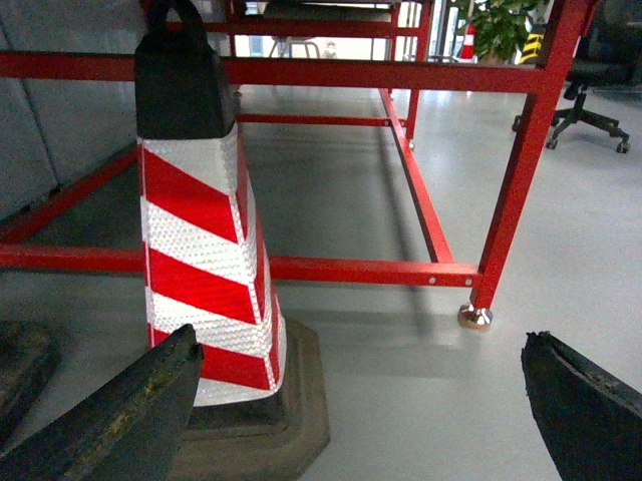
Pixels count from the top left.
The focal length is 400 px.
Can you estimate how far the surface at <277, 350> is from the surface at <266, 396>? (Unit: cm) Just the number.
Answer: 7.3
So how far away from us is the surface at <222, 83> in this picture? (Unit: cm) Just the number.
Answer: 47.3
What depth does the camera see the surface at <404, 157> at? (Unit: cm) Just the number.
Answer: 148.1
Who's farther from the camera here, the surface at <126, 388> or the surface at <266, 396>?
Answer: surface at <266, 396>
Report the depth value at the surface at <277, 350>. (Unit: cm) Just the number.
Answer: 65.2
